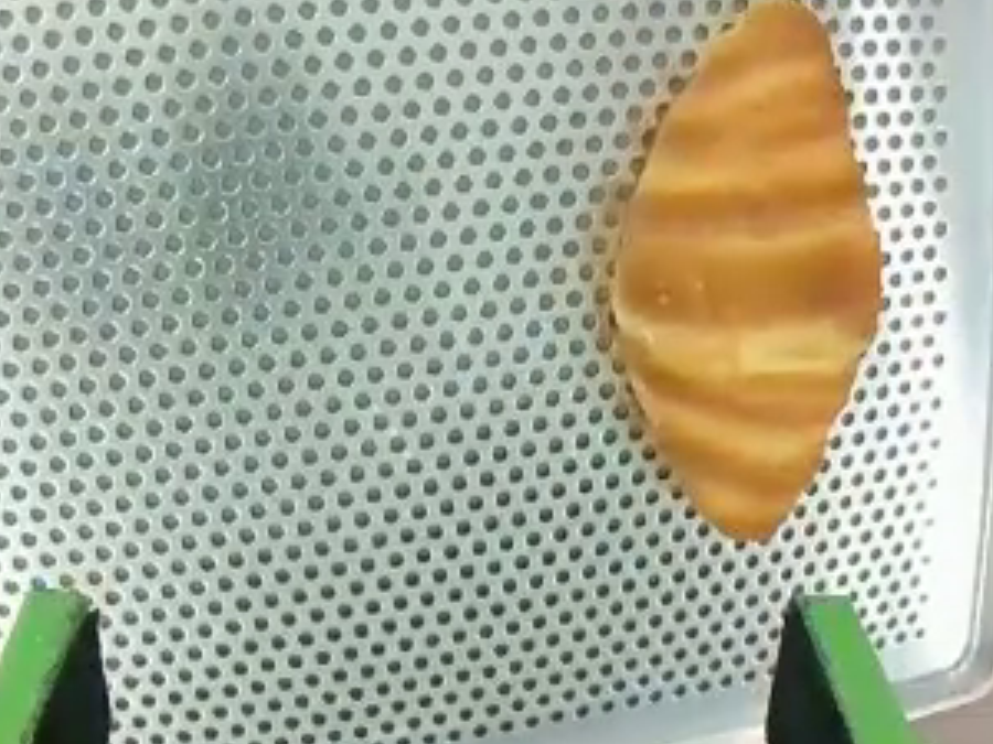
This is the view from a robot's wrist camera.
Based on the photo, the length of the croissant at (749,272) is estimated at 144 mm.
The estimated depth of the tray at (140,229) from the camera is 302 mm.
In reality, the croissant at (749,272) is 71 mm wide.
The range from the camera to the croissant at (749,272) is 286 mm.
